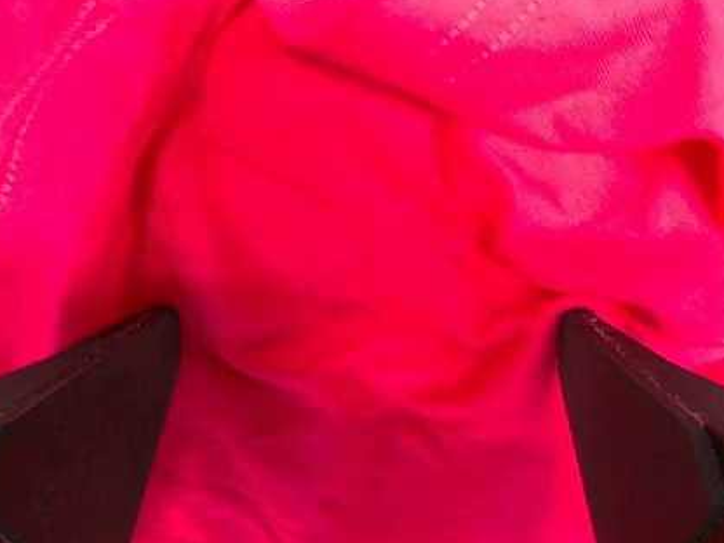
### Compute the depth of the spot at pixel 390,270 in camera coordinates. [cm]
I'd say 13.8 cm.

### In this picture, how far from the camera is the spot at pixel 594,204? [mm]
Looks like 126 mm.

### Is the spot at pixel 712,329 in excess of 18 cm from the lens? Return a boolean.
false

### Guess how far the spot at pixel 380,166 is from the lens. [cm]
13.3 cm.

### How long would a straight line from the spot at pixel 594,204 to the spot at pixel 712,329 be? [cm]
That's roughly 3.3 cm.

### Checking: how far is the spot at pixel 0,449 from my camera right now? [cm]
8.7 cm.

